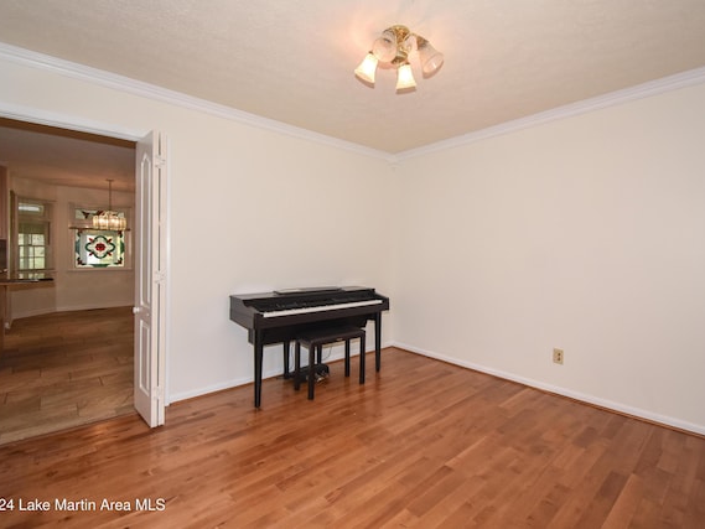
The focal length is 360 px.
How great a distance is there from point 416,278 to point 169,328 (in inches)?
106

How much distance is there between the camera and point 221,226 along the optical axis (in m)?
3.23

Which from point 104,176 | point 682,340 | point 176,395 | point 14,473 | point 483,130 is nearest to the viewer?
point 14,473

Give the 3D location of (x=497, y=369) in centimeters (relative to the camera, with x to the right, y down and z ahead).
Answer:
(146, 106, 357)

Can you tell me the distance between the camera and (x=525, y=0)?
175 cm

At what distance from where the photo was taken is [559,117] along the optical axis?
10.1 ft

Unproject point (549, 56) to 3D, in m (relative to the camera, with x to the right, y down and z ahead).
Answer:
(1.25, -1.31, 2.23)

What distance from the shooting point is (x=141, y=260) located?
271 cm

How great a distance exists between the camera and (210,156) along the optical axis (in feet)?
10.3

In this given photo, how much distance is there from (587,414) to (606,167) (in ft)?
6.45

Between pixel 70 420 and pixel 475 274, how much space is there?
144 inches

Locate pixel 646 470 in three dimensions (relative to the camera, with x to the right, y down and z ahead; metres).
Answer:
(1.75, 1.22, 2.08)

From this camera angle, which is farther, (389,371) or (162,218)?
(389,371)

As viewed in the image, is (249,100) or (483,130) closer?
(249,100)

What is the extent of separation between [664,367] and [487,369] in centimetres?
144

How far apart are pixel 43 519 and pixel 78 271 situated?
7130 mm

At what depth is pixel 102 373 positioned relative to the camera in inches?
146

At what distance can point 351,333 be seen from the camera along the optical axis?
328cm

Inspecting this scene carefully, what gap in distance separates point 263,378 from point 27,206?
633 cm

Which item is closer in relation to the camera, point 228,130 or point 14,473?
point 14,473

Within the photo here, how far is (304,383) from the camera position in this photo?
345 centimetres

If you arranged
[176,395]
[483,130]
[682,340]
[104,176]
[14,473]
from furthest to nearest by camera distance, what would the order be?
1. [104,176]
2. [483,130]
3. [176,395]
4. [682,340]
5. [14,473]

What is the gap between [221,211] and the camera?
3222 mm
